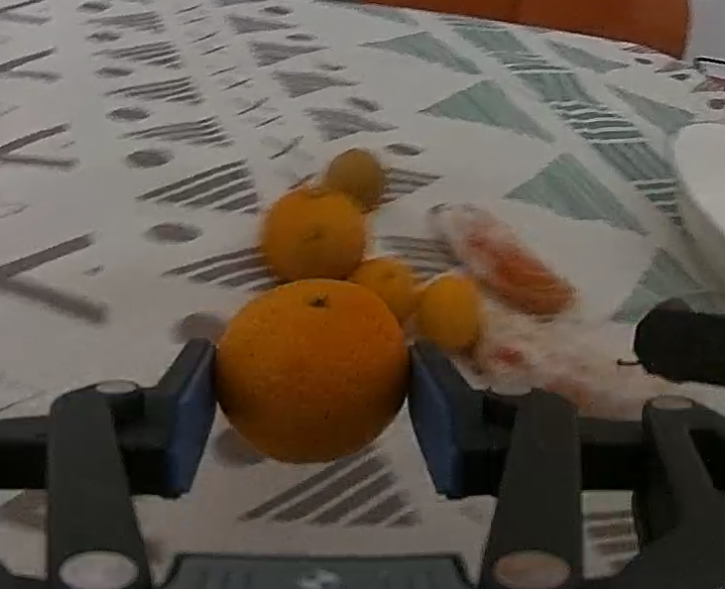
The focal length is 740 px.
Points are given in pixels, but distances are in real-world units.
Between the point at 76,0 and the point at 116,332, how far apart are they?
299 mm

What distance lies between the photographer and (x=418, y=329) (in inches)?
10.00

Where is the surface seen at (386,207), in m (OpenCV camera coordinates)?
(0.010, -0.038, 0.321)

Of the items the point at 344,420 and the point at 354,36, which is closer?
the point at 344,420

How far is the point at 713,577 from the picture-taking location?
0.197ft

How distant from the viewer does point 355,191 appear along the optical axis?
30.5cm

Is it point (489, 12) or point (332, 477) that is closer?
point (332, 477)

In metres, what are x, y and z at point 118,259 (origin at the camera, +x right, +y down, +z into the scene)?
(-0.085, -0.011, 0.248)

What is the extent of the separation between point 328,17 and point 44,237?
31.2 centimetres

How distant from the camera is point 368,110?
38.2cm

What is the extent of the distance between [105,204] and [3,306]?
2.65 inches

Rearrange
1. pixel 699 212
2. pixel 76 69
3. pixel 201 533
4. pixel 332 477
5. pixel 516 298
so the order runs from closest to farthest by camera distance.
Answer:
pixel 201 533 < pixel 332 477 < pixel 516 298 < pixel 699 212 < pixel 76 69

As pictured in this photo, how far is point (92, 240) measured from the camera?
0.825ft

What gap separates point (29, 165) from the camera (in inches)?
10.88

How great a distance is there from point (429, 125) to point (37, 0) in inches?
10.34

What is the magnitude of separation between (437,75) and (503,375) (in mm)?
261

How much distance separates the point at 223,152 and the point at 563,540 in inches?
10.71

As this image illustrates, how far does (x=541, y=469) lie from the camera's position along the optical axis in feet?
0.28

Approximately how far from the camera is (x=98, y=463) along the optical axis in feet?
0.27

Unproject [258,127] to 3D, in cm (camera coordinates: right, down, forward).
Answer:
(-4.9, -7.8, 33.9)

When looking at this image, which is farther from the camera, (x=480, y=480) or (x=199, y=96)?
(x=199, y=96)

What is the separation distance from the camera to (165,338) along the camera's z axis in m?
0.23

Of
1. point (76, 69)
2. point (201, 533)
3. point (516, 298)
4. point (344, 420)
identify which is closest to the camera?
point (344, 420)
